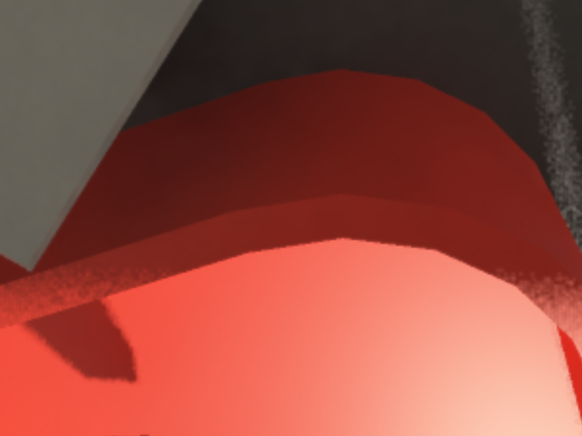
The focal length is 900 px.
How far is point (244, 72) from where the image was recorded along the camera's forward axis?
0.121 meters

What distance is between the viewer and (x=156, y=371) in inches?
5.47

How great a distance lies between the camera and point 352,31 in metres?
0.118

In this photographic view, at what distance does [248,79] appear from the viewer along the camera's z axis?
0.121 m

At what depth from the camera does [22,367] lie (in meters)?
0.140

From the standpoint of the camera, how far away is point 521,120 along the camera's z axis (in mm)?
122

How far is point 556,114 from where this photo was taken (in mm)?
122

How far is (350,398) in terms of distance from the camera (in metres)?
0.139

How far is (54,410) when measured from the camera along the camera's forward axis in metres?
0.143
